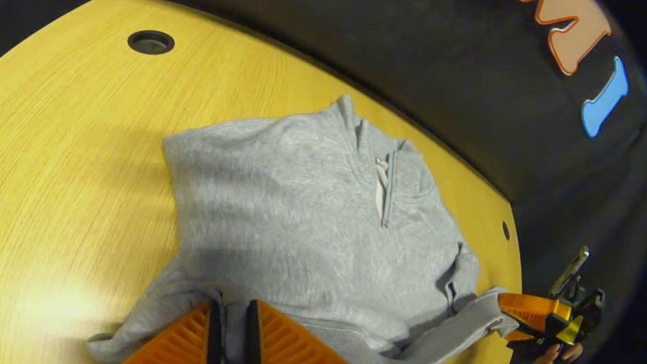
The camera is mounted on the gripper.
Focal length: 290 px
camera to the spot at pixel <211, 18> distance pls 299 millimeters.
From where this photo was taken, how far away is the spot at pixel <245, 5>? 269 millimeters.
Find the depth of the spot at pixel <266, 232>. 186 millimeters.
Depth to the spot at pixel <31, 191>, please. 111 millimeters.
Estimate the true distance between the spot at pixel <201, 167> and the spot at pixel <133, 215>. 61 millimeters.
